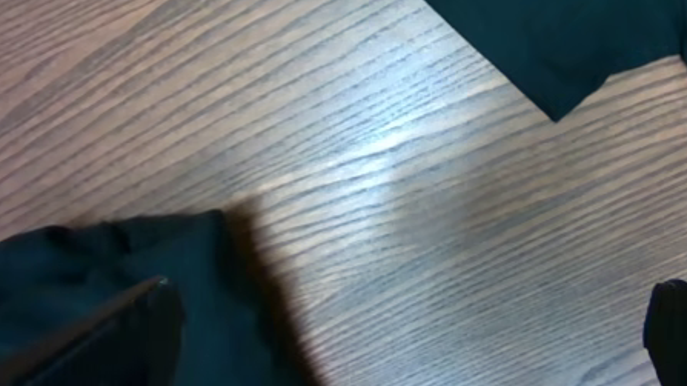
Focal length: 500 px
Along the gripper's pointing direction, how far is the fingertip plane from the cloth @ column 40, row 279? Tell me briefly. 13 cm from the fingertips.
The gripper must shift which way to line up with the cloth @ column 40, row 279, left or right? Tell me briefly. Left, as far as I can tell.
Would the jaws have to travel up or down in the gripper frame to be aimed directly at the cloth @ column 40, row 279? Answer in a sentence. It's down.
